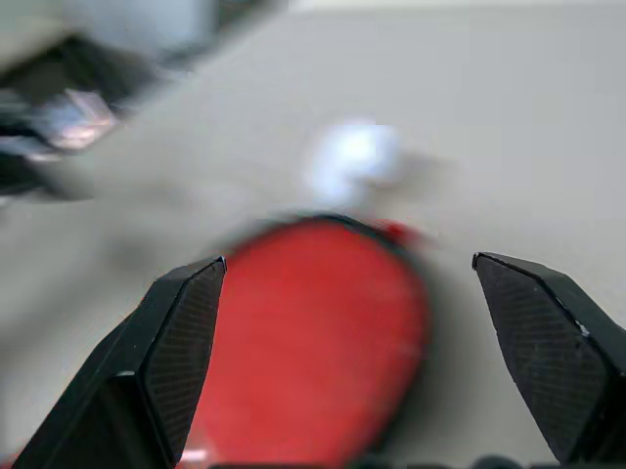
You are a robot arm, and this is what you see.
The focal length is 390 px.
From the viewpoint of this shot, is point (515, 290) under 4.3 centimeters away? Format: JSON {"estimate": false}
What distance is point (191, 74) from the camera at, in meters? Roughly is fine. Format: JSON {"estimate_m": 0.73}
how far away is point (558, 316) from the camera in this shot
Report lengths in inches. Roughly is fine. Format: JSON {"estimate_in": 3}
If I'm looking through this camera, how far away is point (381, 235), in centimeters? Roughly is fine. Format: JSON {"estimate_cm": 24}
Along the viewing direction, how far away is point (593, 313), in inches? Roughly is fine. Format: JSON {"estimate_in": 3}
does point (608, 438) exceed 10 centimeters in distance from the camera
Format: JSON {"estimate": false}
